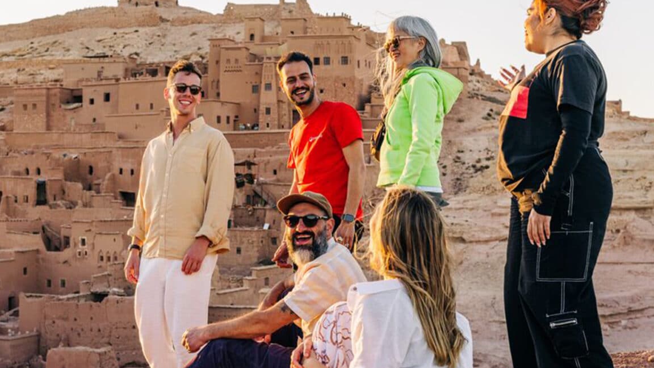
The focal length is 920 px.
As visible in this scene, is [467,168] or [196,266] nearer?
[196,266]

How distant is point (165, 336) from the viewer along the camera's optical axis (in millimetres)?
5789

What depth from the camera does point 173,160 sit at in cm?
590

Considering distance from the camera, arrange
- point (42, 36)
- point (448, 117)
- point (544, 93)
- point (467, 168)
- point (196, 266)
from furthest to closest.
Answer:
1. point (42, 36)
2. point (448, 117)
3. point (467, 168)
4. point (196, 266)
5. point (544, 93)

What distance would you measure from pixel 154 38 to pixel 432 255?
5517 cm

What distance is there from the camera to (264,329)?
15.0 feet

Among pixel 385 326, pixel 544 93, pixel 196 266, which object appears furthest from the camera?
pixel 196 266

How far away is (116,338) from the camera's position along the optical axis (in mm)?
19201

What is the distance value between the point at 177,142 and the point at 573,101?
102 inches

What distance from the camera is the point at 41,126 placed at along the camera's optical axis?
36868mm

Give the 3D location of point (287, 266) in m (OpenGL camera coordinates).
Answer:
(-0.25, -0.52, -5.78)

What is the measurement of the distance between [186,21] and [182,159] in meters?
53.4

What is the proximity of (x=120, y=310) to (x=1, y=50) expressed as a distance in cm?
4621

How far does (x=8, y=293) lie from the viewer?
75.7ft

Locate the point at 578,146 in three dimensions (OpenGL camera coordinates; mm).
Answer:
(1187, 176, -4425)

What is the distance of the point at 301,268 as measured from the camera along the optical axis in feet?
15.3

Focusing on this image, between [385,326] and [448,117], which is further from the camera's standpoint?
[448,117]

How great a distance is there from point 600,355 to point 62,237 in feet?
74.9

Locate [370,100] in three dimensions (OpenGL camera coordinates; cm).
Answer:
(151, 288, -3178)

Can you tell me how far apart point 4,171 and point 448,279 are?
1156 inches

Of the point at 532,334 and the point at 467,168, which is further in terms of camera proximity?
the point at 467,168

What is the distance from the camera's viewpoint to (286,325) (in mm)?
4927

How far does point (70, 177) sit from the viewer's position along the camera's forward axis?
30.7 metres
